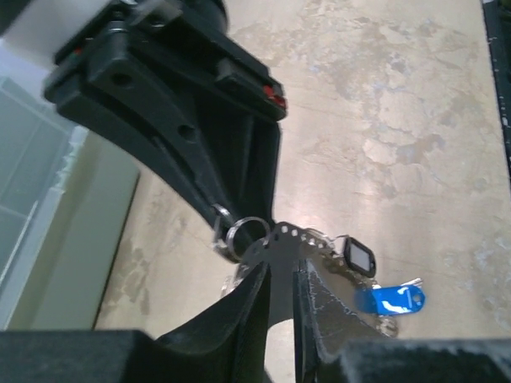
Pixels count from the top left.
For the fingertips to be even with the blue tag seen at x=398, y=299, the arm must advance 2 in.
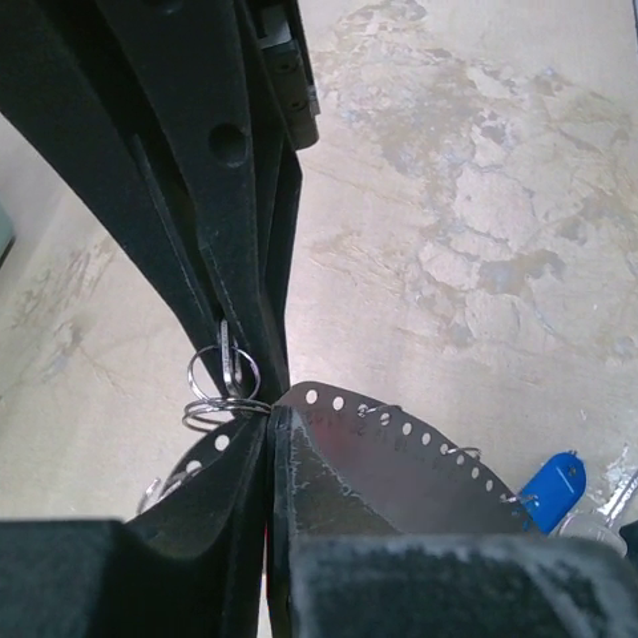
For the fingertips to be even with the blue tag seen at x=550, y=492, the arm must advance 1 in.
